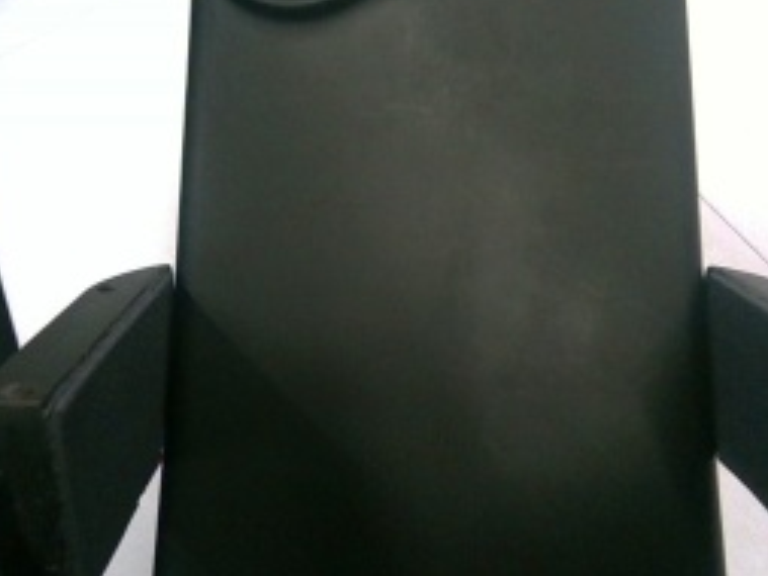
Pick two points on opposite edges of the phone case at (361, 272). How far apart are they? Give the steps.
True span ≈ 6.6 cm
Edge pixels: (177, 272), (699, 272)
Span in pixels = 699 - 177 = 522 px
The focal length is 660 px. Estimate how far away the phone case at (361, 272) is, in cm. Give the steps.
Depth = focal length * true span / span in pixels = 660 * 6.6 / 522 = 8.3 cm
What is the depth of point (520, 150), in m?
0.08
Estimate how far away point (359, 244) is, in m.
0.08
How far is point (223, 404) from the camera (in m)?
0.08
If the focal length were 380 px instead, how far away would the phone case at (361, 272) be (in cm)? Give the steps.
Depth = focal length * true span / span in pixels = 380 * 6.6 / 522 = 4.8 cm
